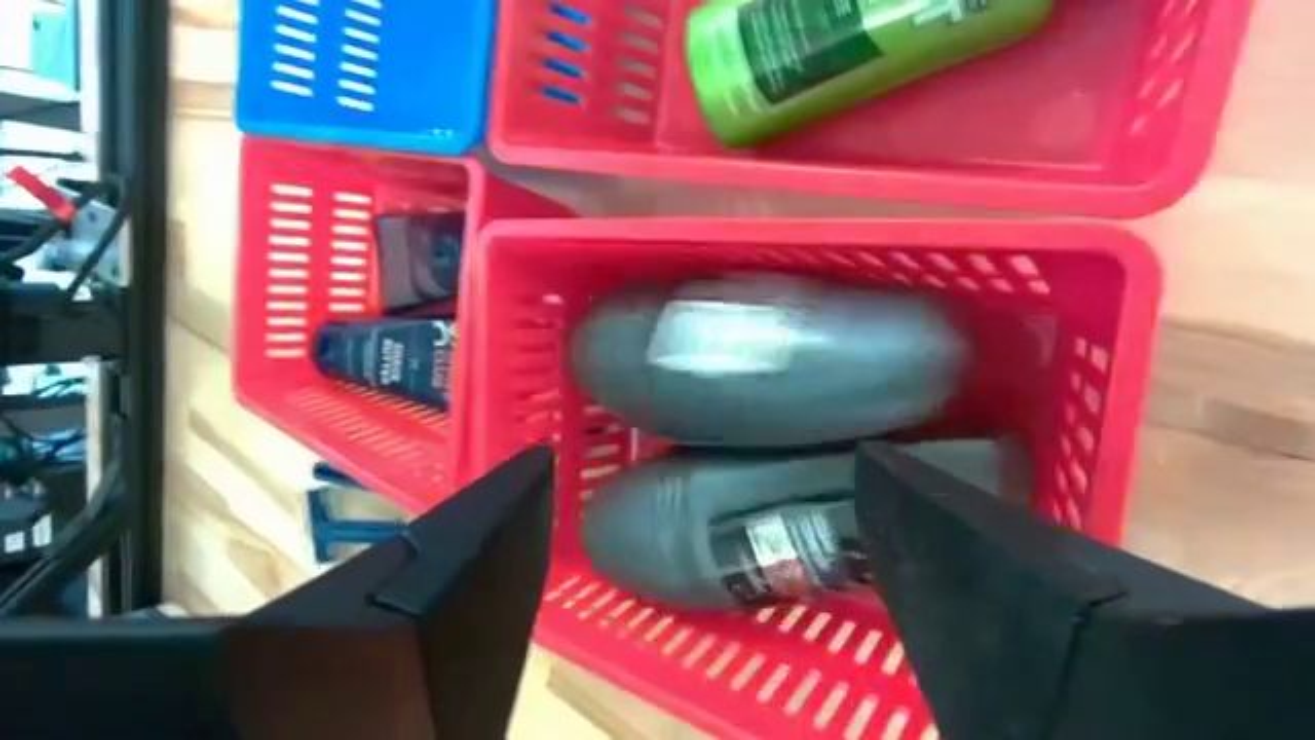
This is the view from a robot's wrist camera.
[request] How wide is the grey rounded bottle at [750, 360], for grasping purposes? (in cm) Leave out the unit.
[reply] 4.0
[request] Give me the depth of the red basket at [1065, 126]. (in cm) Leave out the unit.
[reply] 14.6
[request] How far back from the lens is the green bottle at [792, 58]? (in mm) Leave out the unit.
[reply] 155
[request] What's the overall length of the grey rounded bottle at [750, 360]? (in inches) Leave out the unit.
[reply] 3.9
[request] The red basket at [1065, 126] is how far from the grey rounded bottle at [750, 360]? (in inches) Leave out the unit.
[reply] 3.4
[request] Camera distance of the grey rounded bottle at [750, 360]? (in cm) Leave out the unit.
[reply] 15.7
